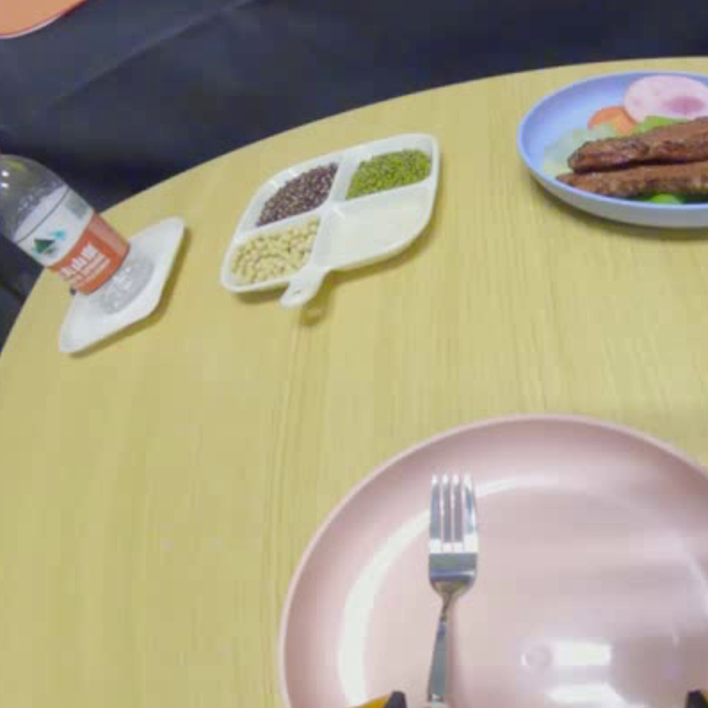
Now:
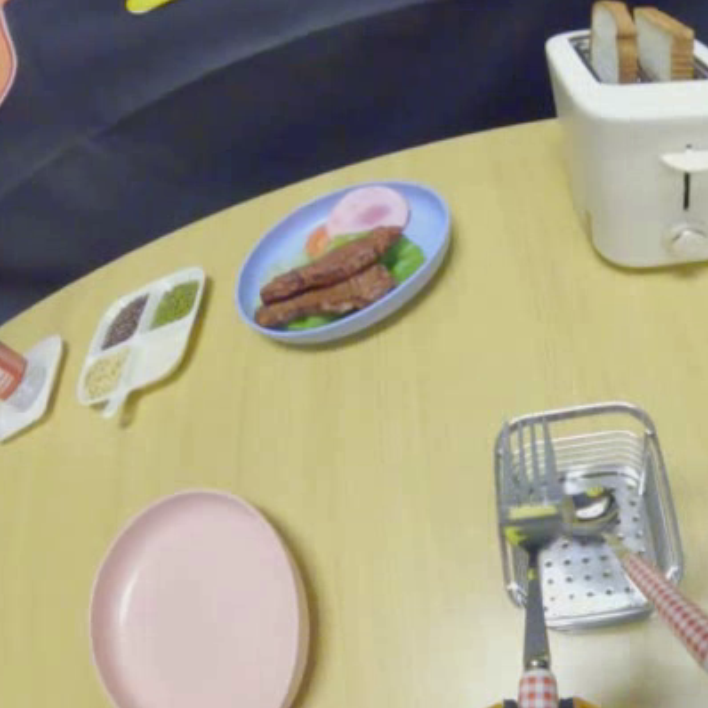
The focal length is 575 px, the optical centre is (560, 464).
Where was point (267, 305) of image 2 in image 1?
[583, 172]
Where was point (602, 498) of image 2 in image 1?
out of view
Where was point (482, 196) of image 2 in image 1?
out of view
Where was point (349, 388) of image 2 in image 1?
out of view
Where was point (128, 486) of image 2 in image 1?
[327, 410]
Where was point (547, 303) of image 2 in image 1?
out of view
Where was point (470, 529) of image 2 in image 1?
out of view
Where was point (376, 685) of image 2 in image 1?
out of view
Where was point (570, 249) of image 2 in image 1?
out of view
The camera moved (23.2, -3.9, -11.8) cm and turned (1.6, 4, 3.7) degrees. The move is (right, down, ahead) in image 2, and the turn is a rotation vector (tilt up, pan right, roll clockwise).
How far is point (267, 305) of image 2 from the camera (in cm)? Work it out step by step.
In image 1: (583, 172)
Lens distortion: too large to triangulate
Depth ≈ 43.1 cm
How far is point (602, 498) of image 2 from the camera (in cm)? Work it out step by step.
In image 1: out of view, so can't triangulate
Depth ≈ 31.1 cm
